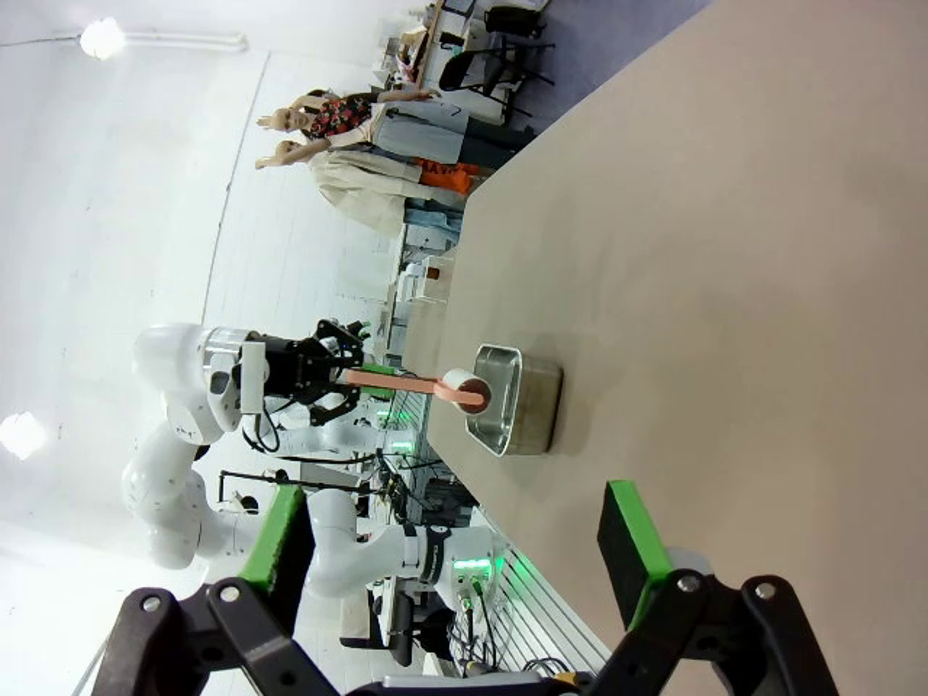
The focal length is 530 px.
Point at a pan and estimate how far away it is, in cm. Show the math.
Position in the image: (522, 399)
Endpoints: (505, 455), (521, 351)
Apparent span = sqrt((521 - 505)^2 + (455 - 351)^2) = 105 px
True span: about 11.7 cm
Distance = focal length * true span / apparent span = 530 * 11.7 / 105 = 59.1 cm
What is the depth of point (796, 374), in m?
0.28
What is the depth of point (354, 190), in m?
3.07
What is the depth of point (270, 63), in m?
4.10
